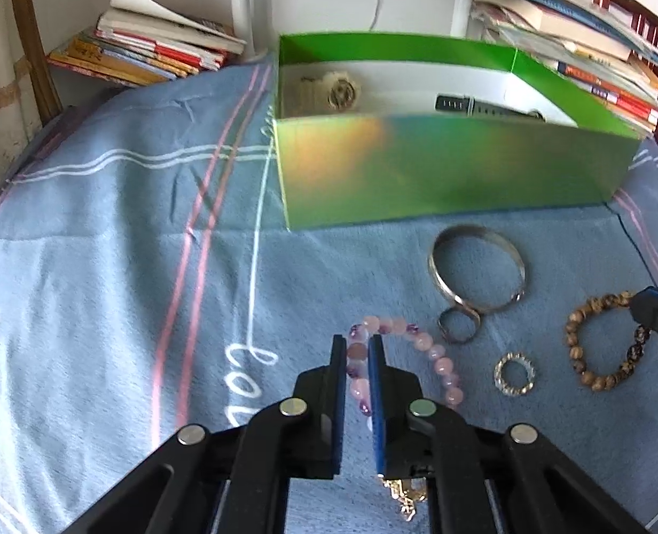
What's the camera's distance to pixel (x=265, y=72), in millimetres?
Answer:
364 mm
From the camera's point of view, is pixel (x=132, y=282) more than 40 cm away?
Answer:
no
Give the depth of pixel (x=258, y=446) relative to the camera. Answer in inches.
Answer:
2.5 in
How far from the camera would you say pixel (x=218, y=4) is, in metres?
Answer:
0.402 m
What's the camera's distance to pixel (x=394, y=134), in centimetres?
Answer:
14.7 cm
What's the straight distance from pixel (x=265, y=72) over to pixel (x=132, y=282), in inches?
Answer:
12.7 in
